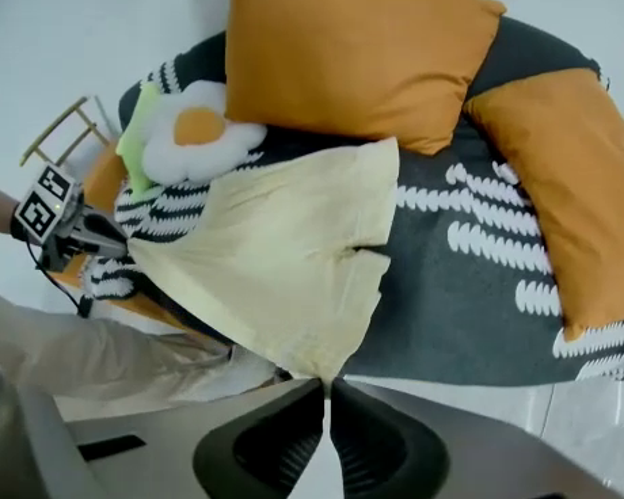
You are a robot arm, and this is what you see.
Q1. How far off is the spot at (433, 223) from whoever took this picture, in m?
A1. Approx. 0.290m.

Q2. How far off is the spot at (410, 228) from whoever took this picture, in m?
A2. Approx. 0.297m.

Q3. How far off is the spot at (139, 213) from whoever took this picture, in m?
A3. Approx. 0.514m.

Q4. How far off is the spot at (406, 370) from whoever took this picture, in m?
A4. Approx. 0.234m.

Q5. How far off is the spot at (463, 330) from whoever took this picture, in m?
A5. Approx. 0.227m.

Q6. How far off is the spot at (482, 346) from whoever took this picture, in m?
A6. Approx. 0.212m.

